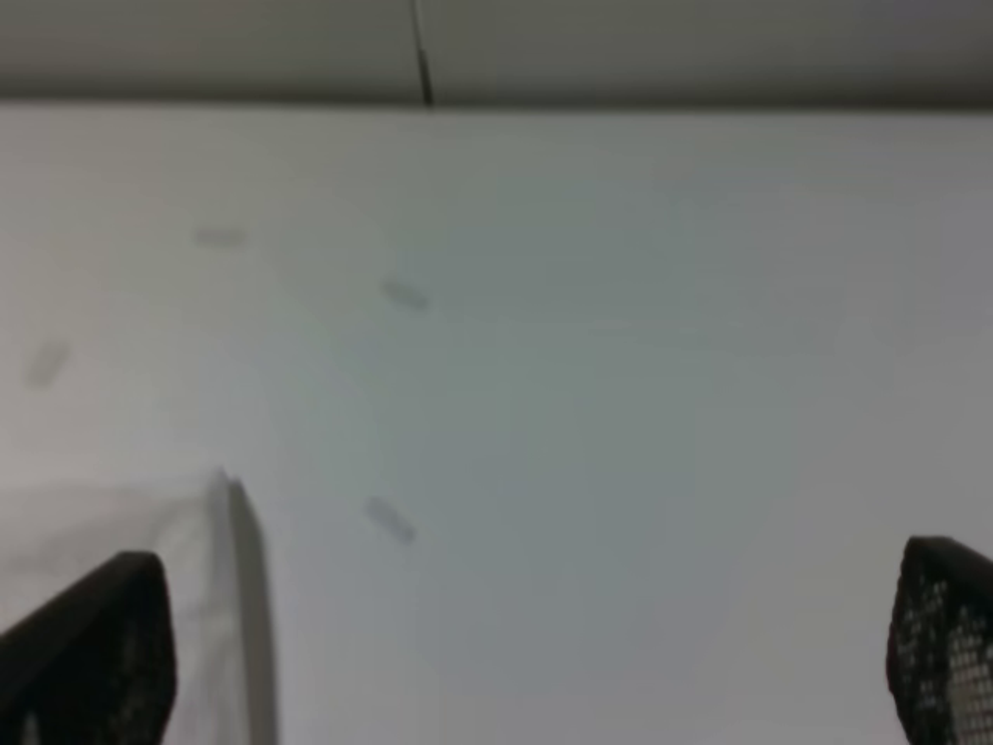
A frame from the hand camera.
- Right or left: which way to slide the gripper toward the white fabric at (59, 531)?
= left
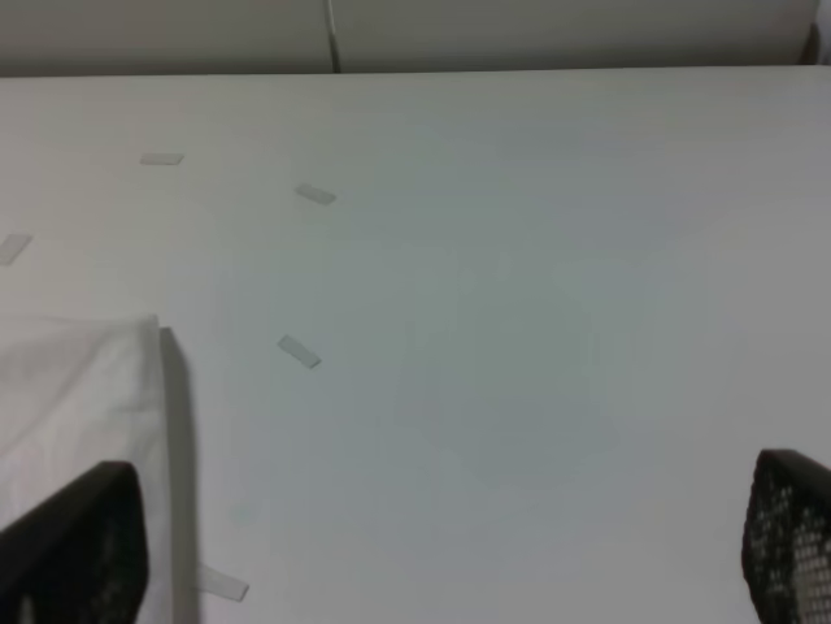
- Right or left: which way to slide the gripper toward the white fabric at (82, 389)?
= left
